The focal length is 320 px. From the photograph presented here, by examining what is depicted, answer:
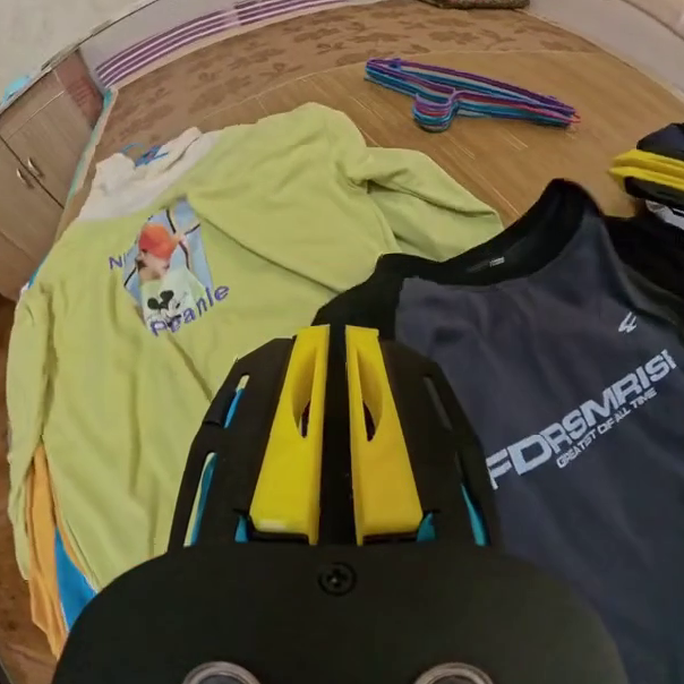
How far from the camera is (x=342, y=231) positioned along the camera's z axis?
31.4cm

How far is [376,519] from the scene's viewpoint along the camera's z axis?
2.47 inches

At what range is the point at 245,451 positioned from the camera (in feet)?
0.248

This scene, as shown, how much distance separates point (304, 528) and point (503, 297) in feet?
0.984

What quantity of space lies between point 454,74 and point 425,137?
237 mm

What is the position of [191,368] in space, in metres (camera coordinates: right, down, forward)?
(-0.136, 0.024, 0.270)

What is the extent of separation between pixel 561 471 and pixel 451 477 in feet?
0.731

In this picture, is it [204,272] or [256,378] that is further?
[204,272]

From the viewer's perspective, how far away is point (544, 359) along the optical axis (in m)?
0.263

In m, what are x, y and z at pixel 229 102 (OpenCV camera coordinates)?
(-0.289, -0.599, 0.641)

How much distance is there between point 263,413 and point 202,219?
0.308m

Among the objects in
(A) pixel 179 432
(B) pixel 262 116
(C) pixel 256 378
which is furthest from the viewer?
(B) pixel 262 116

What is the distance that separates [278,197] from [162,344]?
190 mm

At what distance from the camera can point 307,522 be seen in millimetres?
62

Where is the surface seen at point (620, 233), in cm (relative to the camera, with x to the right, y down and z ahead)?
(37.4, -14.3, 31.5)

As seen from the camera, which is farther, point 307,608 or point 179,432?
point 179,432

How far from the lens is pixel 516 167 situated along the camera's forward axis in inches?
16.15

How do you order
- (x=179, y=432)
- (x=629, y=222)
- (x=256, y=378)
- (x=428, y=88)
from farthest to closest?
(x=428, y=88) > (x=629, y=222) > (x=179, y=432) > (x=256, y=378)

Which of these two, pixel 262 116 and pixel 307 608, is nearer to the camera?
pixel 307 608

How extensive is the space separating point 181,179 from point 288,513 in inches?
16.86

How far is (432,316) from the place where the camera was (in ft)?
0.879

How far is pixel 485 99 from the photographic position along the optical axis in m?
0.443

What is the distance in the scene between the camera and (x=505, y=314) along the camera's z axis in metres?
0.284
